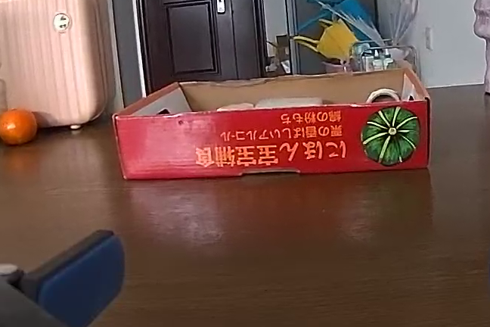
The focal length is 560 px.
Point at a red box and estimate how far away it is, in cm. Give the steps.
Position in the image: (175, 132)
Edges: (117, 137), (428, 117)
Size in the image = √((428 - 117)² + (137 - 117)²) = 312 px
True size ≈ 32.3 cm
Distance = focal length · true size / size in the image = 560 · 32.3 / 312 = 58.0 cm
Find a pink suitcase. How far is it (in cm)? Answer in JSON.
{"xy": [44, 30], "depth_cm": 82.9}
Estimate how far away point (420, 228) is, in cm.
42.0
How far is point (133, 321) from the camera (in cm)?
31.0
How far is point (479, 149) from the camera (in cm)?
60.5
